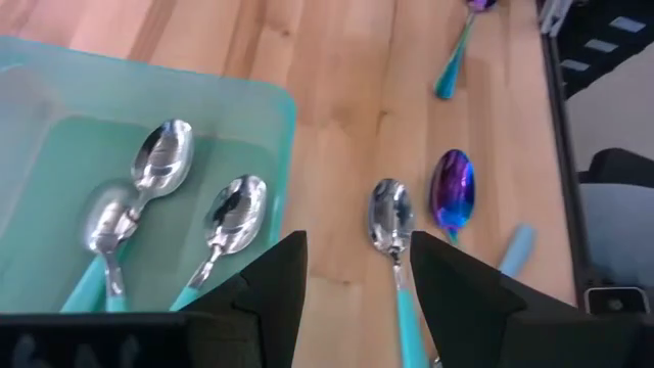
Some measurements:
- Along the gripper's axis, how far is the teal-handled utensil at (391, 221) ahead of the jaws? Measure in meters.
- 0.129m
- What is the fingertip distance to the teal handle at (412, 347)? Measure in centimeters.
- 15.8cm
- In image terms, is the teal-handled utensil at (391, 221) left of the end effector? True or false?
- false
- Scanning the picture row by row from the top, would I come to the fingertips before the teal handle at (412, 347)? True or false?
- true
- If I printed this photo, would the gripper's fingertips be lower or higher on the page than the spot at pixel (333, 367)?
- higher
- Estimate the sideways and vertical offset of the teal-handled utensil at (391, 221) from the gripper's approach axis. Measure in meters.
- right by 0.036m, then down by 0.054m
